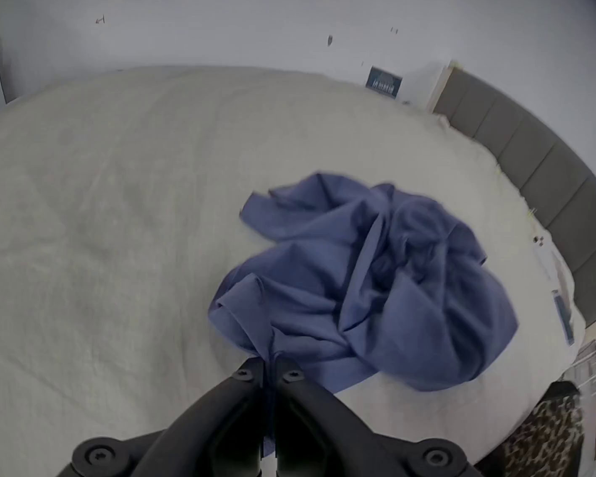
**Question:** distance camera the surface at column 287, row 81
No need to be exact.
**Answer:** 65 centimeters

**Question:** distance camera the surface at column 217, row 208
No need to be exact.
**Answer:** 24 centimeters

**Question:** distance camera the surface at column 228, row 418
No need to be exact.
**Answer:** 6 centimeters

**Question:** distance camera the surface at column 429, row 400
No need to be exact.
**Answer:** 17 centimeters

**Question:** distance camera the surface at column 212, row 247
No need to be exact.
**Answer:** 21 centimeters

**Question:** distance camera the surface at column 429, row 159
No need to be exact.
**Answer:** 50 centimeters

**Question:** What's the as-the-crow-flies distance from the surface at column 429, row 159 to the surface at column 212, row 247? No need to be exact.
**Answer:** 53 centimeters

